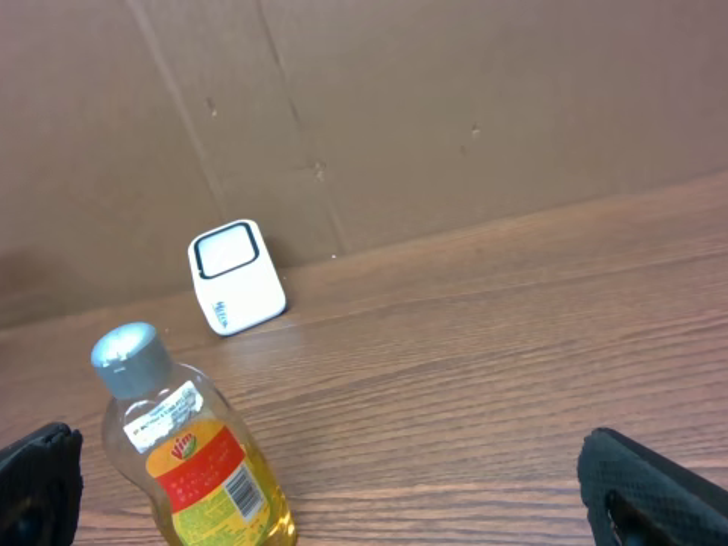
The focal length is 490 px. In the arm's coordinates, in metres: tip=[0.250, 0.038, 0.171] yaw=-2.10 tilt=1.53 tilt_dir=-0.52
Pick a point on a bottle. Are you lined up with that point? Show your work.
Bottle: at (178, 442)
Spot straight below the gripper: below the picture
Offset right in the picture ≈ -0.103 m
Offset up in the picture ≈ 0.097 m
Picture right, in the arm's axes = (cos(yaw), sin(yaw)) = (cos(-2.10), sin(-2.10)) = (-0.505, -0.863)
Picture up, in the arm's axes = (-sin(yaw), cos(yaw)) = (0.863, -0.505)
Move = offset right × picture right + offset up × picture up = -0.103 × (-0.505, -0.863) + 0.097 × (0.863, -0.505) = (0.136, 0.040) m
Target = tip + move = (0.250, 0.038) + (0.136, 0.040) = (0.386, 0.078) m
Length of the move = √(0.136² + 0.040²) = 0.142 m
Lined up (within 0.02 m)? 0.142 ≥ 0.02, so no
